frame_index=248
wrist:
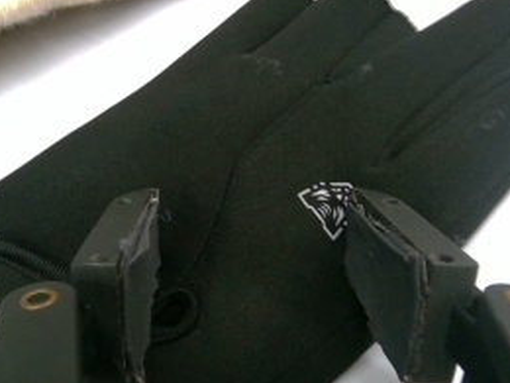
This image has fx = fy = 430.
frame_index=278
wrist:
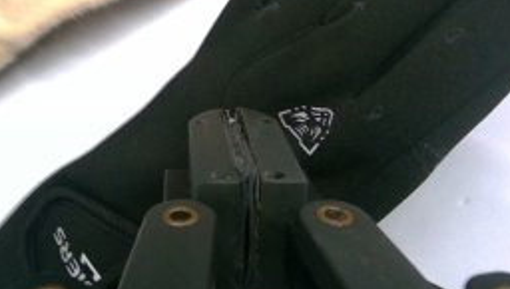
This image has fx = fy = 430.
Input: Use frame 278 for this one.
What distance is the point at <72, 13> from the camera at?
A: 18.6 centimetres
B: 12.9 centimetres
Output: A: 18.6 centimetres
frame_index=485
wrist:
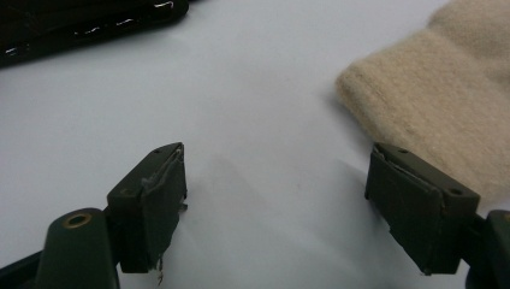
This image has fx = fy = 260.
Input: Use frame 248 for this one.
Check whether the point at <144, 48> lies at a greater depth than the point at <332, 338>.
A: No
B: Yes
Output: B: Yes
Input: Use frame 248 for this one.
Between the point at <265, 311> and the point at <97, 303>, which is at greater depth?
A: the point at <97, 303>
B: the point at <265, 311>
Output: B: the point at <265, 311>
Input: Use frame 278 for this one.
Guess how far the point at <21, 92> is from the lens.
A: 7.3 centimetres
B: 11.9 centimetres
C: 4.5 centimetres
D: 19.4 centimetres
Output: D: 19.4 centimetres
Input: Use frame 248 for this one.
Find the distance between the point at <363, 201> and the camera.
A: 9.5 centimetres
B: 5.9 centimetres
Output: A: 9.5 centimetres
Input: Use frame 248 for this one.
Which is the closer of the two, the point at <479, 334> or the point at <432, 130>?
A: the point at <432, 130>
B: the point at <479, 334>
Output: B: the point at <479, 334>
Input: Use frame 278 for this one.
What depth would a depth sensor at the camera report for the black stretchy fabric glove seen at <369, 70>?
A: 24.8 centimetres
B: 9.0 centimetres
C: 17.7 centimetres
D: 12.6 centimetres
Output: D: 12.6 centimetres
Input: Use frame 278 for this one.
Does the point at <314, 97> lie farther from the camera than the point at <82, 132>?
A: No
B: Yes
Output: A: No
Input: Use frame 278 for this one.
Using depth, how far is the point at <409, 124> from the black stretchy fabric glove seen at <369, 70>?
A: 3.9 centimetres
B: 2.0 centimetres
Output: B: 2.0 centimetres
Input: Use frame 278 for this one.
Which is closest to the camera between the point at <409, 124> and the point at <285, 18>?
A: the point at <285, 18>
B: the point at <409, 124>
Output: B: the point at <409, 124>
